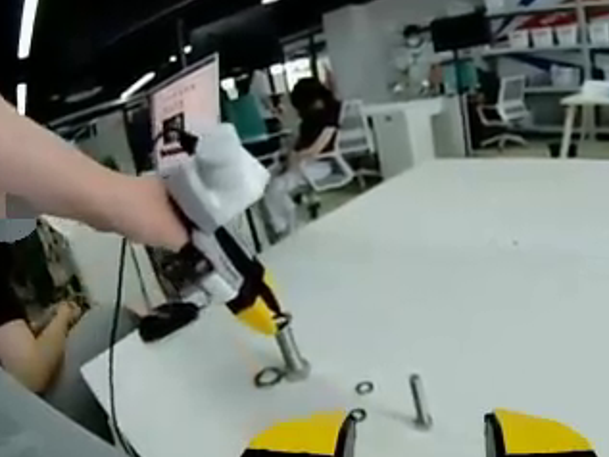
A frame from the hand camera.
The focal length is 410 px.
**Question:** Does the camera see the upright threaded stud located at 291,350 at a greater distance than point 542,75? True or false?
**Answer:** False.

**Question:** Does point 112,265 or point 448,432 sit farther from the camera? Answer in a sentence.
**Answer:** Looking at point 112,265 and point 448,432, the one further back is point 112,265.

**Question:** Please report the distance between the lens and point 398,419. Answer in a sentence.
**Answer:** The depth of point 398,419 is 13.4 in.

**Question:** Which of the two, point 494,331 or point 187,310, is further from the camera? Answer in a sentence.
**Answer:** In terms of distance to the camera, between point 494,331 and point 187,310 the larger belongs to point 187,310.

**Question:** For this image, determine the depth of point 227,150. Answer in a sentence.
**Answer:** The depth of point 227,150 is 12.9 in.

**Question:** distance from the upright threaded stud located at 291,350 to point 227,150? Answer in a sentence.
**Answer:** Going straight from the upright threaded stud located at 291,350 to point 227,150 covers 9.0 in.

